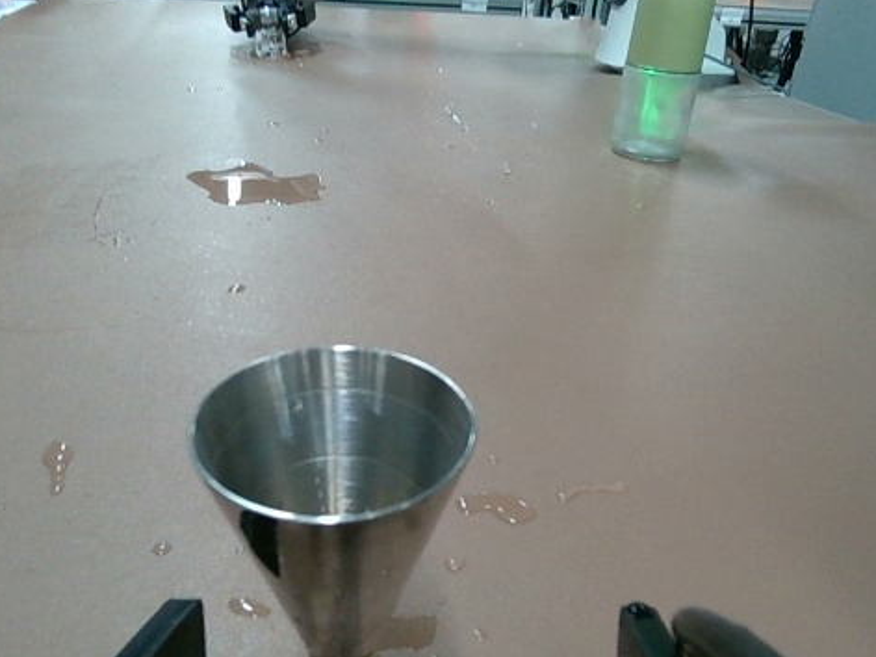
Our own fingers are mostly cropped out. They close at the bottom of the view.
How far would my fingertips travel in a straight line to get to the jigger?
A) 9.6 cm
B) 5.1 cm
C) 18.2 cm
D) 34.5 cm
B)
